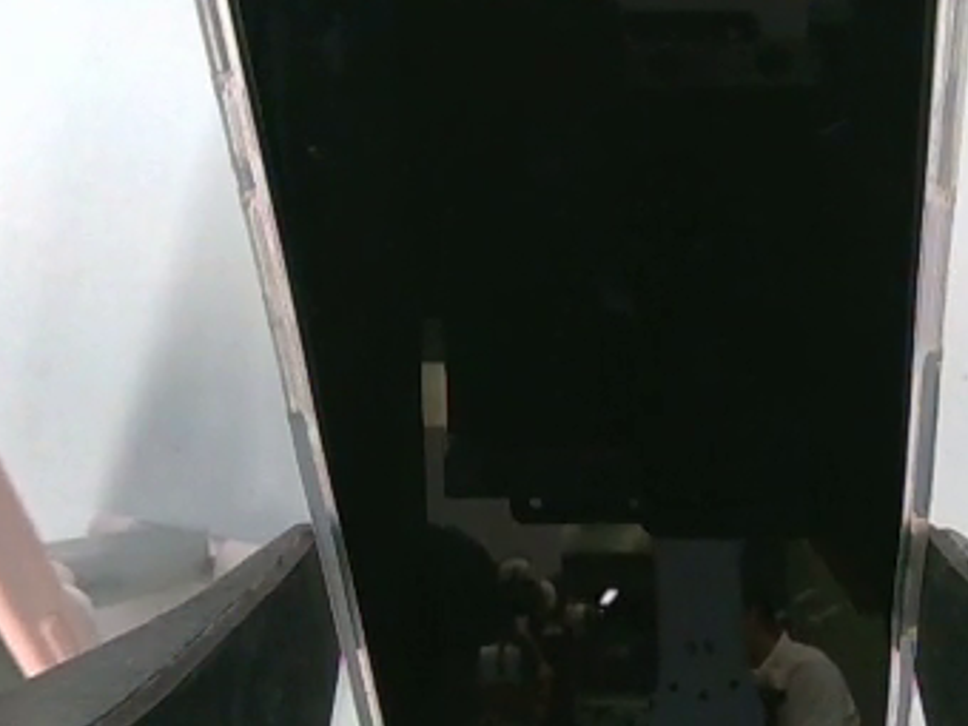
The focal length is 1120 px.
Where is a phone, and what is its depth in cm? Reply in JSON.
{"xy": [585, 27], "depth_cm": 10.6}
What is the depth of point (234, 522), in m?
0.298
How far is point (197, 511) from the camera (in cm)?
30.0
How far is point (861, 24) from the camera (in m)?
0.106
